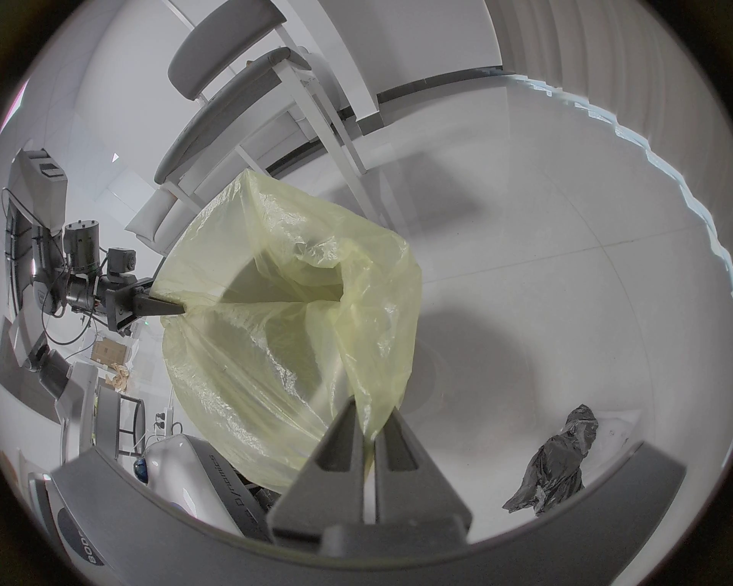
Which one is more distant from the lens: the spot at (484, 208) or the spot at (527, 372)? the spot at (484, 208)
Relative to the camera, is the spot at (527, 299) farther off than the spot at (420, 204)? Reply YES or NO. NO
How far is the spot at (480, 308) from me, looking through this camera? 0.317 meters
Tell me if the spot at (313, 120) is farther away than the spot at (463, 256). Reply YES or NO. NO
